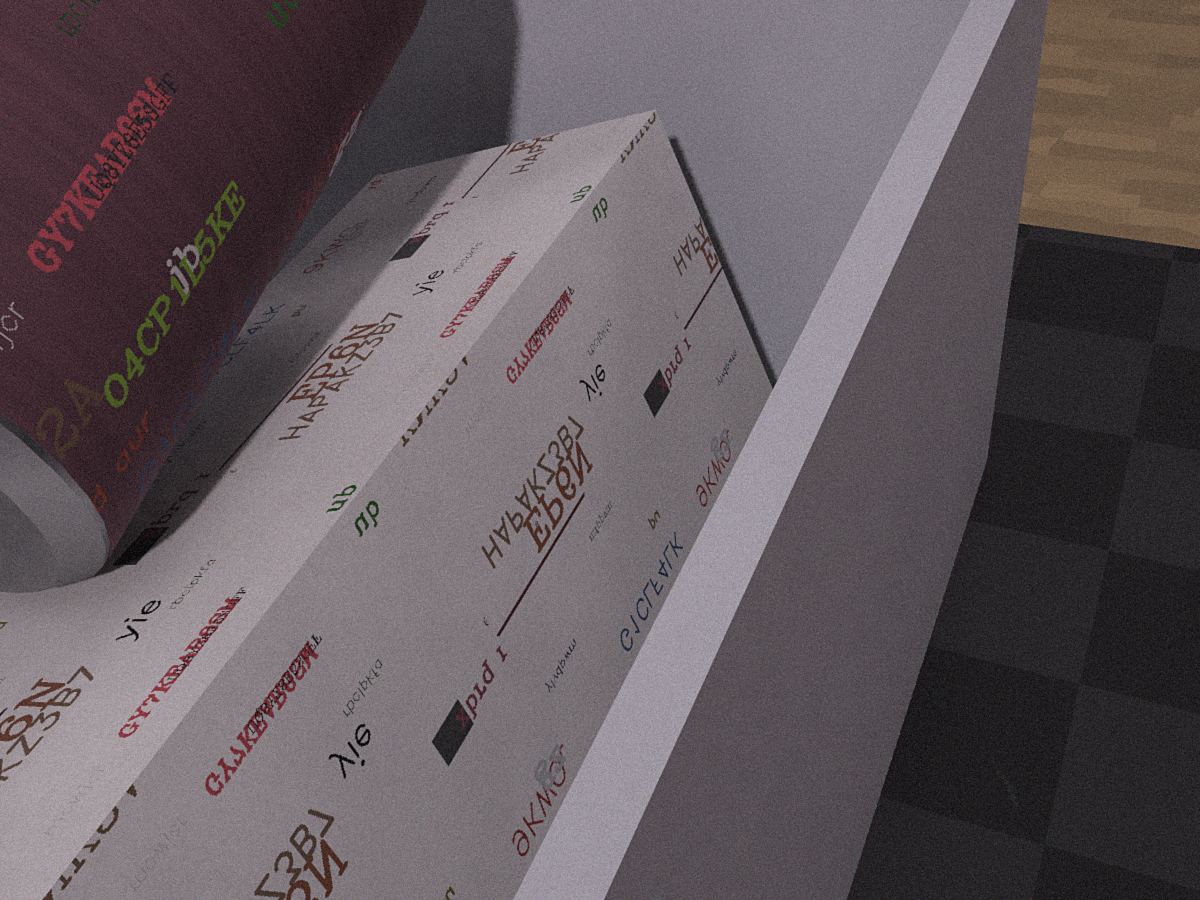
What is the direct line distance between the spot at 683,580 and the spot at 385,648, in centimeters? Number only.
Answer:
7.0
So how far away from us is the spot at 887,567 in this picture, in centimeters? Number only.
Answer:
18.9
Depth to the spot at 683,580, please. Give it in centimeters. Number only.
Answer:
11.5
I want to know how far the spot at 875,804 is from the camera. Give it in centimeters. Number only.
Answer:
23.4
